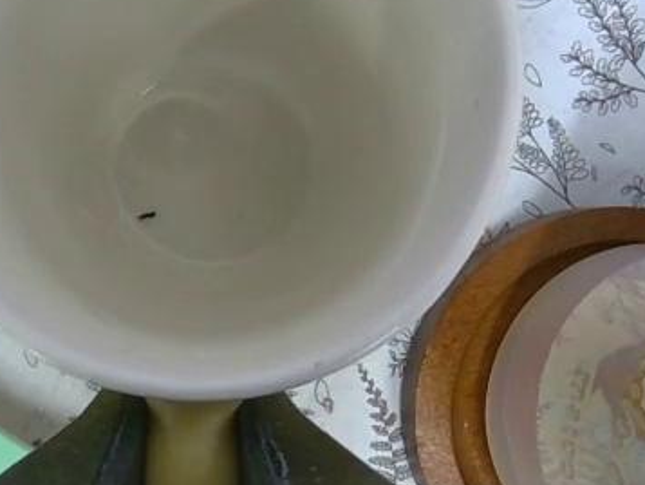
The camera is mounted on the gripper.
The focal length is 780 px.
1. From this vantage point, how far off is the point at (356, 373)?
Approx. 22.1 cm
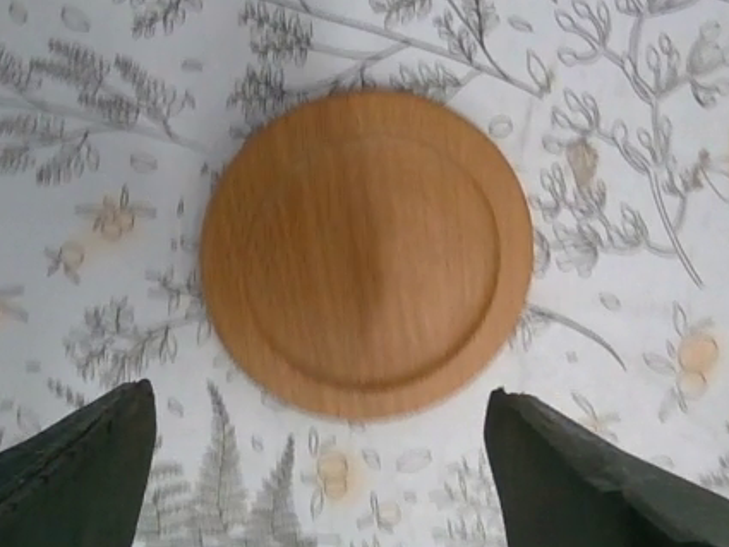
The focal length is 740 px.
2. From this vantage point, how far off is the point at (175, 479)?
Approx. 20.7 cm
